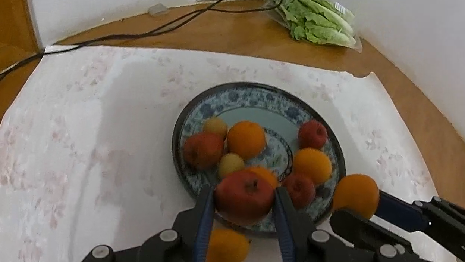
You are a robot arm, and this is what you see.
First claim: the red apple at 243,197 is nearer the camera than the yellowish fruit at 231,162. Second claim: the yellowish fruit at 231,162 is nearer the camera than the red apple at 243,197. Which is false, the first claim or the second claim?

the second claim

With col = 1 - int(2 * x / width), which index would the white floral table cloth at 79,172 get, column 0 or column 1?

column 1

